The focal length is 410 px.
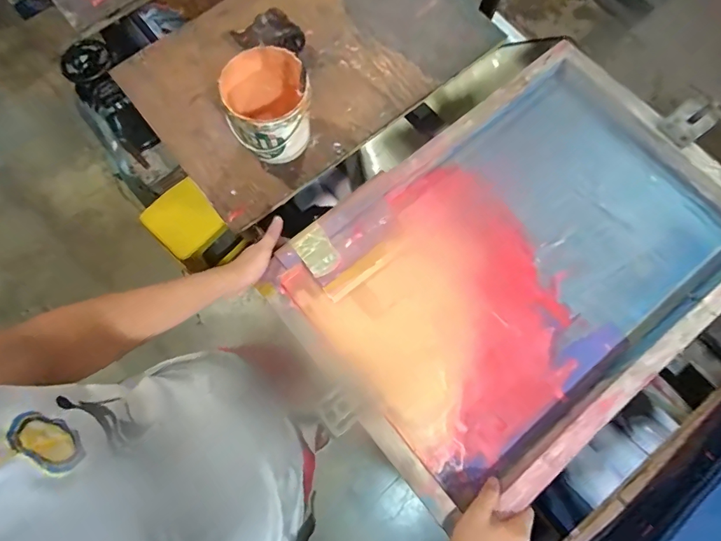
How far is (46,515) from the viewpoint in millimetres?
197

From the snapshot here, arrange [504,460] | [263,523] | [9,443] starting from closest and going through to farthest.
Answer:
[9,443], [263,523], [504,460]

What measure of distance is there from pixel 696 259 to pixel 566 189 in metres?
0.224

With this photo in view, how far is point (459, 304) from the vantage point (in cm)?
59.4

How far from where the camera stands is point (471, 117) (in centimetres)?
66.8

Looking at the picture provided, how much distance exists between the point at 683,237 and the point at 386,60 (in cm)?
57.8

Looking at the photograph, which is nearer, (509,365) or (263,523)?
(263,523)

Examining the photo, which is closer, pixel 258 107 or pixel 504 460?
pixel 504 460

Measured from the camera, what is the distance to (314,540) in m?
1.119

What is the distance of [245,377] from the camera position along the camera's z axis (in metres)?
0.608

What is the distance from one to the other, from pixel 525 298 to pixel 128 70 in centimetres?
77.8

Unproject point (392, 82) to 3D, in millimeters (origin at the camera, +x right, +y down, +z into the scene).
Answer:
(57, -337, 740)

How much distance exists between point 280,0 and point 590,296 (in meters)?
0.738

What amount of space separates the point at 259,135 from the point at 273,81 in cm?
12.1

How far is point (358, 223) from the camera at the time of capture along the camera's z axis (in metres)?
0.598

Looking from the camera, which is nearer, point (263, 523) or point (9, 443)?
point (9, 443)

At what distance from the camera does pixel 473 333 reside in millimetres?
596

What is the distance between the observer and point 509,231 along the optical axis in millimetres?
613

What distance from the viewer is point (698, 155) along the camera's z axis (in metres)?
0.676

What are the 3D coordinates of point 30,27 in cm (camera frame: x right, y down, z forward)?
(-153.3, -112.9, 180.4)

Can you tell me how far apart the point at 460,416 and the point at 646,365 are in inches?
10.08

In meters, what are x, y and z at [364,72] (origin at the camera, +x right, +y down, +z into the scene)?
(0.006, -0.354, 0.734)

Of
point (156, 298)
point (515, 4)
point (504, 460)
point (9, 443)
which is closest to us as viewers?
point (9, 443)
